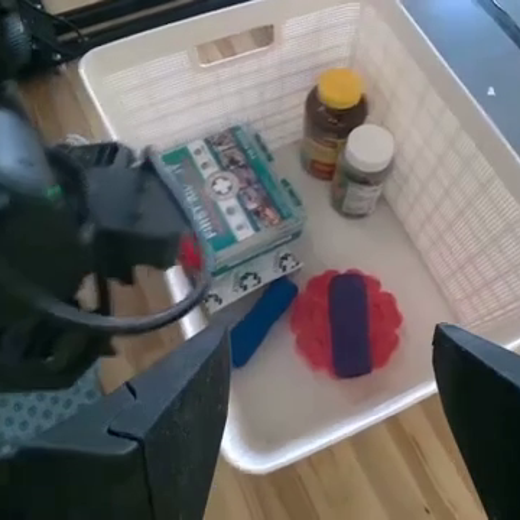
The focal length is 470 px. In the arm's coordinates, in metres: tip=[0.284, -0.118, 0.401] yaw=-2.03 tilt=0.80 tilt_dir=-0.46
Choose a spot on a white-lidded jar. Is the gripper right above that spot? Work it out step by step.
White-lidded jar: pixel (364, 165)
Going straight down, the gripper lands at: (308, 435)
Error right in the image ≈ 0.065 m
Error up in the image ≈ 0.273 m
Image right, in the arm's axes = (cos(yaw), sin(yaw)) = (cos(-2.03), sin(-2.03)) = (-0.443, -0.896)
Image up, in the arm's axes = (-sin(yaw), cos(yaw)) = (0.896, -0.443)
Move = error right * image right + error up * image up = 0.065 * (-0.443, -0.896) + 0.273 * (0.896, -0.443) = (0.216, -0.179) m
Goal = tip + move = (0.284, -0.118) + (0.216, -0.179) = (0.500, -0.297) m
Distance to move = sqrt(0.216^2 + (-0.179)^2) = 0.281 m
Lined up (within 0.02 m)? 0.281 >= 0.02, so no
